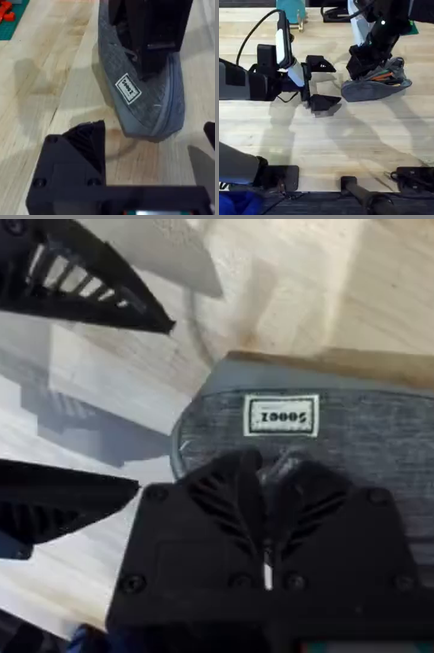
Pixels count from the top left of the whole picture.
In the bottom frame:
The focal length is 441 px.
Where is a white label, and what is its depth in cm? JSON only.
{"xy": [277, 416], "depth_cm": 21.9}
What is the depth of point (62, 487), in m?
0.23
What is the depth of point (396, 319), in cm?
22.4
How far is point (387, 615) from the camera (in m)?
0.10
